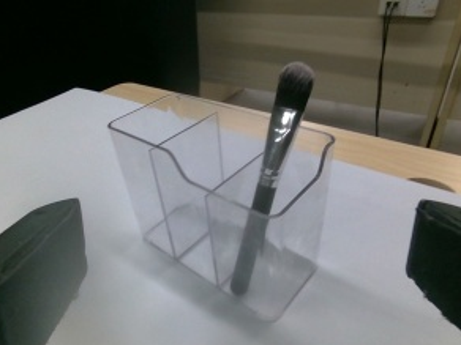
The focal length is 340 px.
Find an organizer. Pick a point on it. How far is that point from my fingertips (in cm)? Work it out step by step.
Where the fingertips would meet: at (241, 208), depth ≈ 11.2 cm
Organizer: at (190, 140), depth ≈ 21.9 cm
Ahead = object depth - fingertip depth = 21.9 - 11.2 = 10.7 cm
Right of the fingertips ≈ -2.4 cm
Down from the fingertips ≈ -3.7 cm
Distance = √(ahead² + right² + down²) = √(10.7² + (-2.4)² + (-3.7)²) = 11.6 cm
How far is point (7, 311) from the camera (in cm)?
6.1
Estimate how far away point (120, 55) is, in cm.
103.4
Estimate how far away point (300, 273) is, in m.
0.211
